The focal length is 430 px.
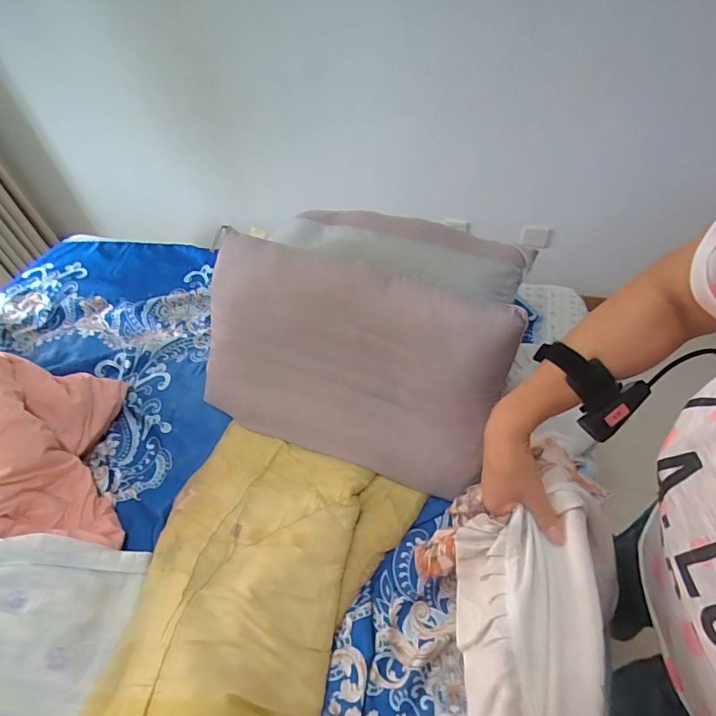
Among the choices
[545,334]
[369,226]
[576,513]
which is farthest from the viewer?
[545,334]

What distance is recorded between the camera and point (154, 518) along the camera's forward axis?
898mm

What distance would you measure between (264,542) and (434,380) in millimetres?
426

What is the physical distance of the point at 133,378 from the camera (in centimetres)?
115.2

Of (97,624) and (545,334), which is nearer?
(97,624)

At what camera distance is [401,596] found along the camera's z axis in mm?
770

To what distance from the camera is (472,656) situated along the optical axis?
1.398ft

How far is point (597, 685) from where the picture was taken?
381 mm

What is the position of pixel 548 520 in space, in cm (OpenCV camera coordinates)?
(19.6, 16.7, 44.6)

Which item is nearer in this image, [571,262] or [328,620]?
[328,620]

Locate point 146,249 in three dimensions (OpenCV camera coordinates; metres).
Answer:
(-0.739, -0.379, 1.518)

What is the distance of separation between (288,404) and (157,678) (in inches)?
19.61

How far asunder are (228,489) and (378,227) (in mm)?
672

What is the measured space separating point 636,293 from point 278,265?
2.130 ft

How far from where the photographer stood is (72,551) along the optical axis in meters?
0.788

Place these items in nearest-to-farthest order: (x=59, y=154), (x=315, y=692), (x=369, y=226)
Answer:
(x=315, y=692) → (x=369, y=226) → (x=59, y=154)

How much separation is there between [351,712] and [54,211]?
2593 mm

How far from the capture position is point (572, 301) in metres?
1.218

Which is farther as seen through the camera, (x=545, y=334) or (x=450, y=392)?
(x=545, y=334)

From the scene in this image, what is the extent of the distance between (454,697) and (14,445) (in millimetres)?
916

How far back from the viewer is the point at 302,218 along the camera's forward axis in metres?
1.125

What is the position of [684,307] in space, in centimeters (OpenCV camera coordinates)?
(29.5, -4.6, 39.2)

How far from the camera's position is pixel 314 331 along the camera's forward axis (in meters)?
0.883
